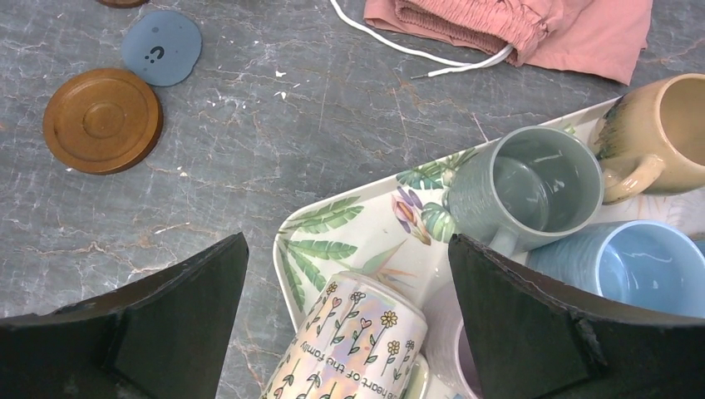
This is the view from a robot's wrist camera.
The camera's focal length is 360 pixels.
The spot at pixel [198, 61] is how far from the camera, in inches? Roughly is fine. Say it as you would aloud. Fifteen inches
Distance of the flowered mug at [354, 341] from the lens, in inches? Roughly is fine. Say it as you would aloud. Nine inches
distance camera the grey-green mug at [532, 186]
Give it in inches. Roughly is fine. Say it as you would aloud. Fourteen inches
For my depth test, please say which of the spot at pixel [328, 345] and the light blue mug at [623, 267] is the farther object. The light blue mug at [623, 267]
